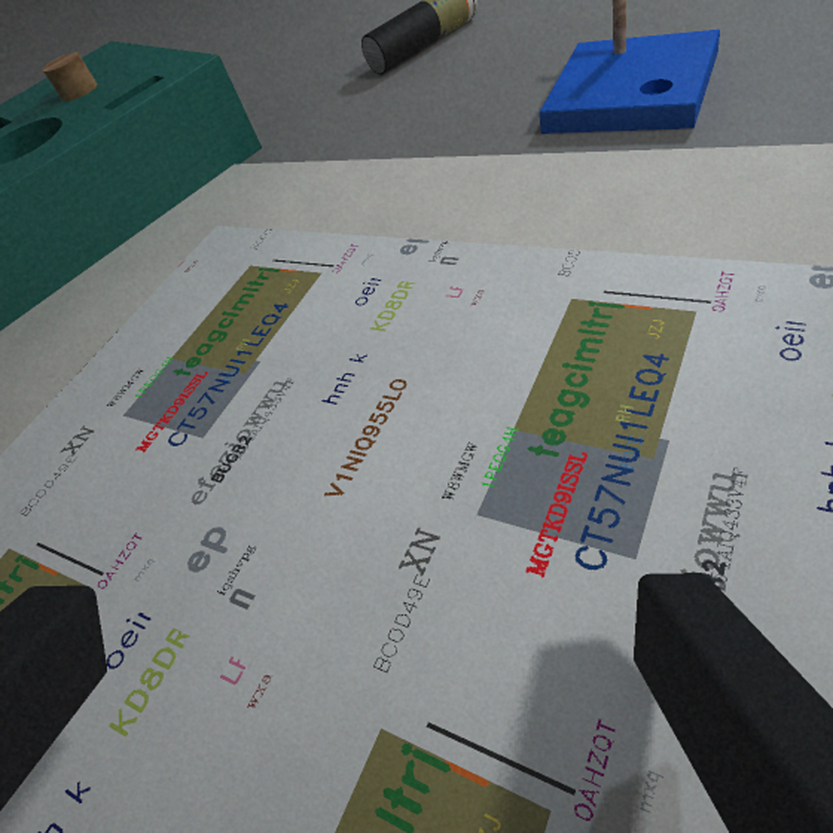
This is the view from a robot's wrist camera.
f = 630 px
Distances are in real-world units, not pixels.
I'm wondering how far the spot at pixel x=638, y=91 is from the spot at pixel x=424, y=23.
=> roughly 15.1 centimetres
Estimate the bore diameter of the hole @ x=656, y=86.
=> roughly 1.2 centimetres
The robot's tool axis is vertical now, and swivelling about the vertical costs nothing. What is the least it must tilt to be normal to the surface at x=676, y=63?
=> roughly 0°
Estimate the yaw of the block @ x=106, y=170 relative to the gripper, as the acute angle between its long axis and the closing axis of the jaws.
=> roughly 47°
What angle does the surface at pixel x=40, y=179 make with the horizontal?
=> roughly 89°
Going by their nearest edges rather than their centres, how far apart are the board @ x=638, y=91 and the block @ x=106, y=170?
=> roughly 14.9 centimetres
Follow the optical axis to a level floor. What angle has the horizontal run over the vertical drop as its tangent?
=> roughly 42°
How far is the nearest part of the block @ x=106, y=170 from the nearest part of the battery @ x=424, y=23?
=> roughly 8.1 centimetres
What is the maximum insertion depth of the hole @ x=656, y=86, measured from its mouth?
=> roughly 0.5 centimetres
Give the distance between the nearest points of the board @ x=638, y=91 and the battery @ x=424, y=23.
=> roughly 9.4 centimetres
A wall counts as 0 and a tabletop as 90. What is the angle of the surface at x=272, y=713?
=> roughly 90°
